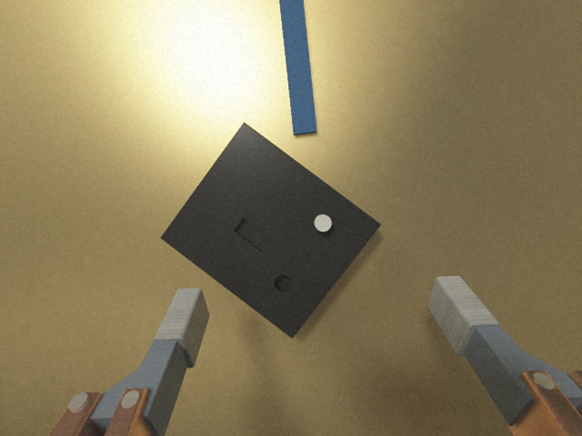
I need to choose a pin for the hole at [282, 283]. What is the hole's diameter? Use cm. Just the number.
1.0

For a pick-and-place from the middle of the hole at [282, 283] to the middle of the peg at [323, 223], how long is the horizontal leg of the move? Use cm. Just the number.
4.1

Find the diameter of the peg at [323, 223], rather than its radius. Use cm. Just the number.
0.9

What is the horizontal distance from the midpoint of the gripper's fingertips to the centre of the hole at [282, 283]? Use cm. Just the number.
1.8

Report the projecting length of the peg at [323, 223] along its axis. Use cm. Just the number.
0.6

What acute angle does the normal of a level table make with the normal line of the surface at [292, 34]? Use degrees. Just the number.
0

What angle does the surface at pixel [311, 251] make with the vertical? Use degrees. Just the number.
90

